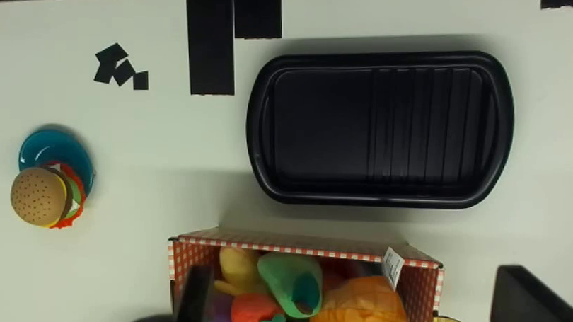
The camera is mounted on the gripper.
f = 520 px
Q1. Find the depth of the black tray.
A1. 21.0 inches

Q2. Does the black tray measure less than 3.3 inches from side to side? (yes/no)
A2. no

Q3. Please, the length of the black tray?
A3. 10.2 inches

